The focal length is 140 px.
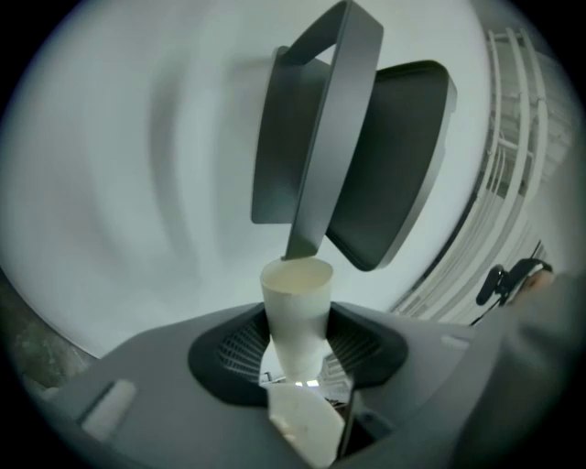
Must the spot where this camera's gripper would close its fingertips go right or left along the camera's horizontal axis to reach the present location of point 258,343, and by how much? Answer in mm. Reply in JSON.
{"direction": "left", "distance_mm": 35}

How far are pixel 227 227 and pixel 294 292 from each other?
0.270 ft

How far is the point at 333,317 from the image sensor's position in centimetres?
9.5

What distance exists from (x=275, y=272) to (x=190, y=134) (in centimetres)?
11.8

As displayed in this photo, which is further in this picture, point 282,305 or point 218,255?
point 218,255

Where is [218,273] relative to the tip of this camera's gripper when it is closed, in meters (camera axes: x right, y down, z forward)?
(-0.089, -0.011, 0.024)

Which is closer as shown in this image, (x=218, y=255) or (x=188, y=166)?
(x=188, y=166)

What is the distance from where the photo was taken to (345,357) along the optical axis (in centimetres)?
7.8

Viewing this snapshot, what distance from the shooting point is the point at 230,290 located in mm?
151

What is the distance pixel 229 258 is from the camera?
5.18 inches

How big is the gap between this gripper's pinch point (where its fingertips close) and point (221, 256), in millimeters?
88

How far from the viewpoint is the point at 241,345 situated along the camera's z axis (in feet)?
0.217

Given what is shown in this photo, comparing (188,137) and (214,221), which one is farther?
(214,221)

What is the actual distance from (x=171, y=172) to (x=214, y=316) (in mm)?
106

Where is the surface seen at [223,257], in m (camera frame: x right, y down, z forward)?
(-0.071, 0.024, 0.129)

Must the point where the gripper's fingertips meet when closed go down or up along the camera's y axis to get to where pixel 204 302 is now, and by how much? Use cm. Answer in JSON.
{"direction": "down", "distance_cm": 3.2}

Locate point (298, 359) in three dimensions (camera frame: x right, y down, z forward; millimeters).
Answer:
(4, 107, 94)

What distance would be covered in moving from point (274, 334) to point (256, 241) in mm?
86

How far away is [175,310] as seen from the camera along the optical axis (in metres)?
0.130

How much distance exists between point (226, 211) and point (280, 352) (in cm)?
12.9

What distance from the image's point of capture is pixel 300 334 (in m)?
0.085

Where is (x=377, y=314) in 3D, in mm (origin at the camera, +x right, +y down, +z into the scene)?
(53, 51, 72)

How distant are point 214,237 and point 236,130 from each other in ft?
0.299

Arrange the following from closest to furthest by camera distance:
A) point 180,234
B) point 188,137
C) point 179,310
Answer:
point 188,137
point 180,234
point 179,310

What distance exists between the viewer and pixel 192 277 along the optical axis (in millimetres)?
124

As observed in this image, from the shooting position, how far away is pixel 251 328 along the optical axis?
0.078 m

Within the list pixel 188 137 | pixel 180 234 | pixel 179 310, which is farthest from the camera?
pixel 179 310
